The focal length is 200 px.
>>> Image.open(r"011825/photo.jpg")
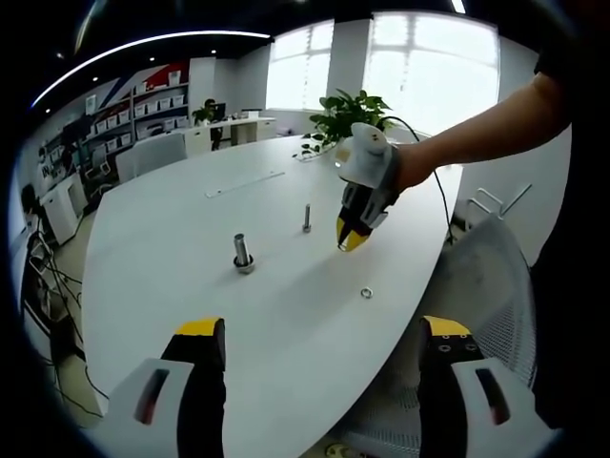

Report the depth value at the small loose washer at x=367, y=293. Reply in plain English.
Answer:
Measured from the camera, the small loose washer at x=367, y=293 is 0.304 m away.
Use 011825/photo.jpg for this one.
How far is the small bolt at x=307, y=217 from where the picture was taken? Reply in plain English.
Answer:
Relative to the camera, the small bolt at x=307, y=217 sits at a depth of 0.413 m.
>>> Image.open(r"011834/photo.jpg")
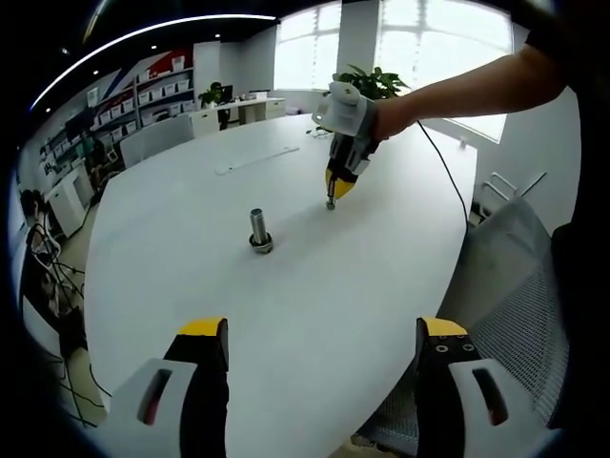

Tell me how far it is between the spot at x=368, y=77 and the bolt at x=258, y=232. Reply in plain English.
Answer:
The 3D distance between the spot at x=368, y=77 and the bolt at x=258, y=232 comes to 0.891 m.
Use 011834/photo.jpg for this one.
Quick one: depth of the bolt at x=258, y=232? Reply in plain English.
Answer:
The camera is separated from the bolt at x=258, y=232 by 0.272 m.
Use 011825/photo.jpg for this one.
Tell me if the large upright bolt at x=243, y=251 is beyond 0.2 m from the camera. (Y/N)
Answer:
Y
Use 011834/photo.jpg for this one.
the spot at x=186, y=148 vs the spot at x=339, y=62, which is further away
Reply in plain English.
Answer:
Out of the spot at x=186, y=148 and the spot at x=339, y=62, the one further from the camera is the spot at x=339, y=62.
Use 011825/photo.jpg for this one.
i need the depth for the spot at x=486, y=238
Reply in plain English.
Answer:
The spot at x=486, y=238 has a depth from the camera of 0.293 m.
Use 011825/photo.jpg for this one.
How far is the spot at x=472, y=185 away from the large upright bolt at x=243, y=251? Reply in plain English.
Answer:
distance from the spot at x=472, y=185 to the large upright bolt at x=243, y=251 is roughly 2.607 m
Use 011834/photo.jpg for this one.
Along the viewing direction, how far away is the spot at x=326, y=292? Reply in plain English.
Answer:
The distance between the lens and the spot at x=326, y=292 is 0.250 m.
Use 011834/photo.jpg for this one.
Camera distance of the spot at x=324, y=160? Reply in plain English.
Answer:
In camera coordinates, the spot at x=324, y=160 has a depth of 0.588 m.
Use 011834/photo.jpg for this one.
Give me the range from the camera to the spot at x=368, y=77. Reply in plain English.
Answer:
The camera is separated from the spot at x=368, y=77 by 0.700 m.
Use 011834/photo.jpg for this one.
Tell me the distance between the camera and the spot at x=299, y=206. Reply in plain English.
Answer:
The spot at x=299, y=206 lies at roughly 0.390 m from the camera.
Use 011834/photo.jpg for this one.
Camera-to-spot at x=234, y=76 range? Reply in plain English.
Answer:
Along the camera's viewing axis, the spot at x=234, y=76 is 3.353 m out.
